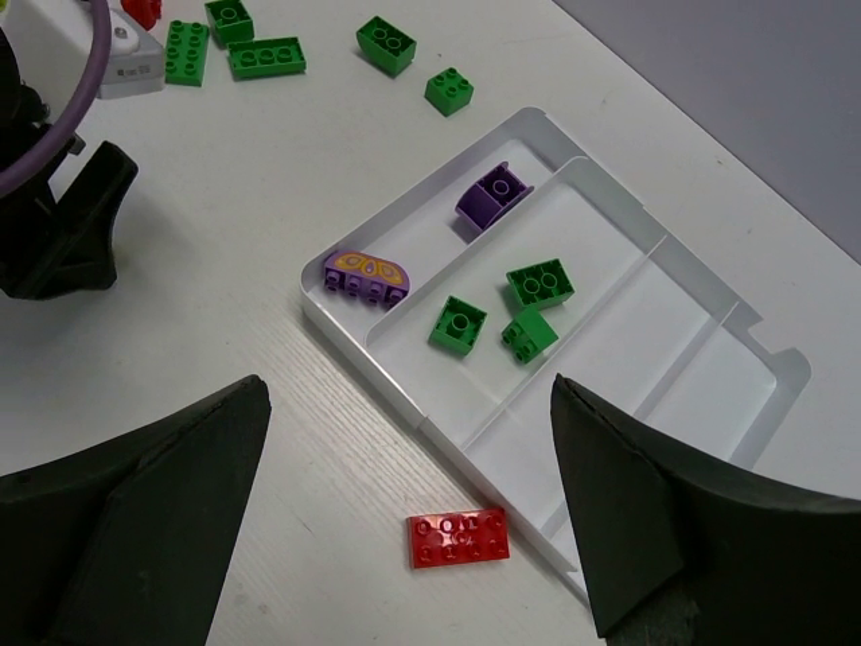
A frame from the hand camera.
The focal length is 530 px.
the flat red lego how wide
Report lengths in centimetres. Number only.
3.0
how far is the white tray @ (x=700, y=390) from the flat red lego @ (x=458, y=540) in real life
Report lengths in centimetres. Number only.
24.1
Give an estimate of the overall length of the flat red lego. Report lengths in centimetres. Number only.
6.5
